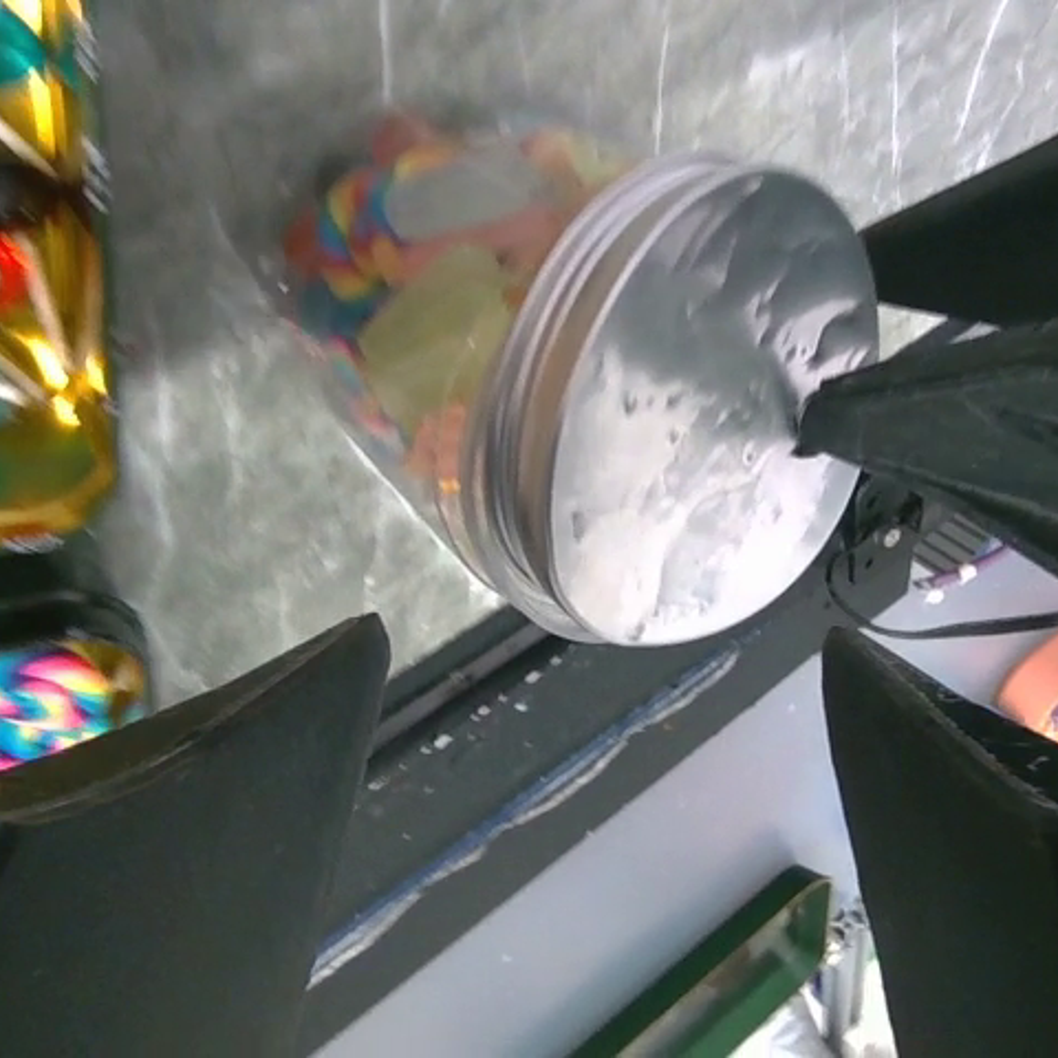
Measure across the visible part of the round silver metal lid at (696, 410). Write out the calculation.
Physical span: about 7.8 cm
Edges: (658, 643), (736, 168)
Span in pixels = sqrt((736 - 658)^2 + (643 - 168)^2) = 481 px
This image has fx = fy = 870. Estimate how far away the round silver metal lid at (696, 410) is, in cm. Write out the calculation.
Depth = focal length * physical span / span in pixels = 870 * 7.8 / 481 = 14.1 cm
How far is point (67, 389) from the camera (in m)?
0.16
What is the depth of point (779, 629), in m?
0.40
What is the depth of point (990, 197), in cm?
16.4
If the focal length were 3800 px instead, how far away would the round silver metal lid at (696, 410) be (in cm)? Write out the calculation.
Depth = focal length * physical span / span in pixels = 3800 * 7.8 / 481 = 61.6 cm
